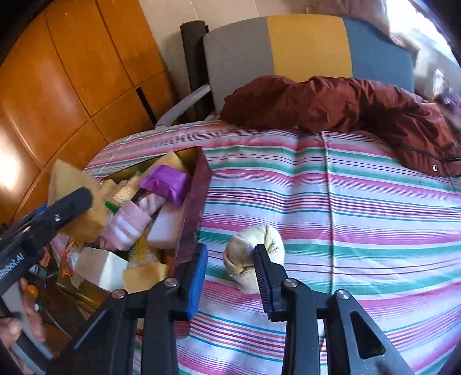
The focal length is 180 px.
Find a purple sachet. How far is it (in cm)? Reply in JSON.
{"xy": [165, 181], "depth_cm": 21.4}
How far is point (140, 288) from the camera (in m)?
0.143
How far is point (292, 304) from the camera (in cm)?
6.3
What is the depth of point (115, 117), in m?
0.816
